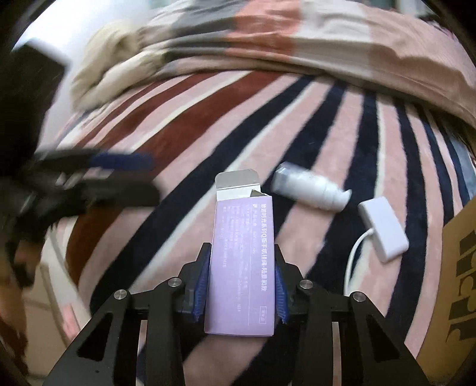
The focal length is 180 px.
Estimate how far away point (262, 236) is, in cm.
10.2
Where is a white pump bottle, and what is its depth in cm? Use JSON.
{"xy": [309, 190], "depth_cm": 13.1}
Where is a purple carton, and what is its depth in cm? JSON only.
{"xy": [241, 262], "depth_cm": 9.6}
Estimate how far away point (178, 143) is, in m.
0.21
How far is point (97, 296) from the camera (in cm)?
11.4
